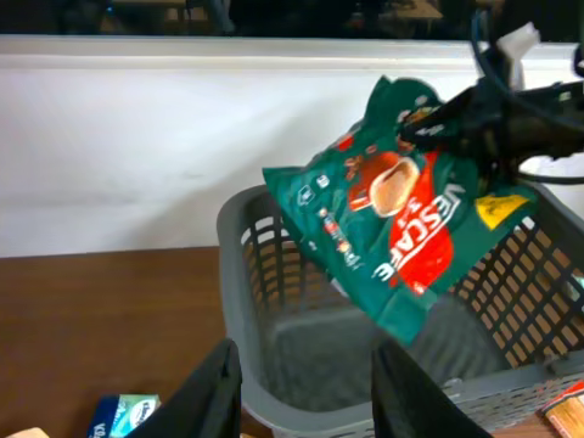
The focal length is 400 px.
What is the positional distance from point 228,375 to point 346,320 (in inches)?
23.27

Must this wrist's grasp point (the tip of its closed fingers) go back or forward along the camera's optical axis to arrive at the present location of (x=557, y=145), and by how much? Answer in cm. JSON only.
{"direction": "forward", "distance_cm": 19.1}

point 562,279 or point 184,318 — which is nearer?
point 562,279

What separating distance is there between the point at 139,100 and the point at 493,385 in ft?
1.931

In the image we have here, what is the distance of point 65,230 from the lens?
2.484 feet

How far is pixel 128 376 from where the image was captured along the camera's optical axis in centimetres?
60.1

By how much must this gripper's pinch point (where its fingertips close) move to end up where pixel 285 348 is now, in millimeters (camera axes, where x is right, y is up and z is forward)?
(-15, -164, 512)

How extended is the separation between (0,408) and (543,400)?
2.288ft

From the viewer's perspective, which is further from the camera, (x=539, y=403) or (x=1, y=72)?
(x=1, y=72)

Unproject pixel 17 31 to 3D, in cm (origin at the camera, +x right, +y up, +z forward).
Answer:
(-38.7, 26.7, 58.5)

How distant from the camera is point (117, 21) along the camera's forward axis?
22.97 inches

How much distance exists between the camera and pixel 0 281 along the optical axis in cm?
73.9

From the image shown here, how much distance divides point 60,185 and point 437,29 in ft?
2.229

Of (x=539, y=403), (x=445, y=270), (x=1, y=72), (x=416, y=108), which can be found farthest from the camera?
(x=1, y=72)

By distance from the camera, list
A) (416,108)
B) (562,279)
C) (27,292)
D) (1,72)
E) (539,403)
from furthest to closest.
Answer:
(27,292) > (1,72) > (562,279) > (539,403) > (416,108)

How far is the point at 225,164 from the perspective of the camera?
2.291ft

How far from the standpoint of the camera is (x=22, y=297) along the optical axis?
713mm

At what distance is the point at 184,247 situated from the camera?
81.1 centimetres

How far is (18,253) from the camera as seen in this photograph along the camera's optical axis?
30.84 inches

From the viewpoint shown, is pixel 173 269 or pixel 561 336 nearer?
pixel 561 336

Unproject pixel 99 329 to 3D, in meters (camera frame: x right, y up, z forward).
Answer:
(-0.312, -0.179, 0.664)

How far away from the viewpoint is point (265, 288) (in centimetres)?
57.7

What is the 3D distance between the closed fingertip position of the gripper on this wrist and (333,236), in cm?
26.9

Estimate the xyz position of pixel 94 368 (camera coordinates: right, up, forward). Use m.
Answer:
(-0.296, -0.224, 0.612)

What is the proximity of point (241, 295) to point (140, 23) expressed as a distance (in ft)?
1.472

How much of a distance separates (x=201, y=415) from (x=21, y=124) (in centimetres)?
70.6

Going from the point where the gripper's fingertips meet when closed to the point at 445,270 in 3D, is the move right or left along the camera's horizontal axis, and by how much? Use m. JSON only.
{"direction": "right", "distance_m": 0.128}
